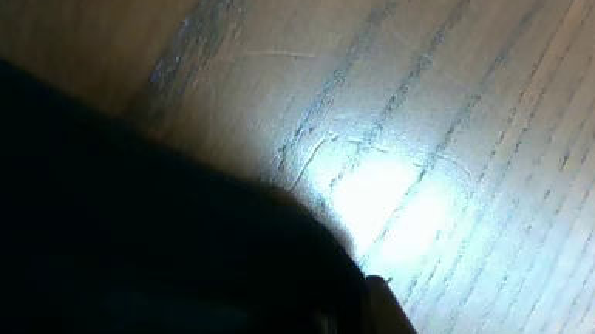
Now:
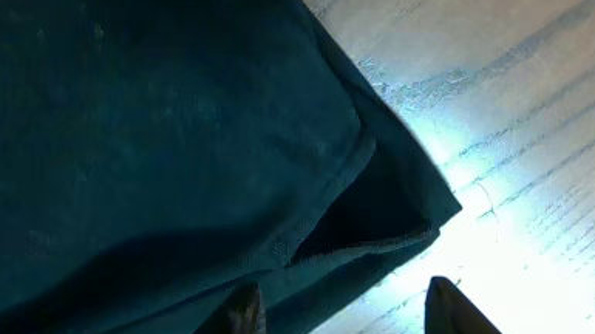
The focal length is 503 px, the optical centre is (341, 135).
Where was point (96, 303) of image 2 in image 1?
out of view
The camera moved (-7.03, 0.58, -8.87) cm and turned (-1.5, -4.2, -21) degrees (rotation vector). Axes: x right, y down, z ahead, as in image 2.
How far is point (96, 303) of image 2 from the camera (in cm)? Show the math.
In image 1: out of view, so can't triangulate
Depth by eye ≈ 17.7 cm
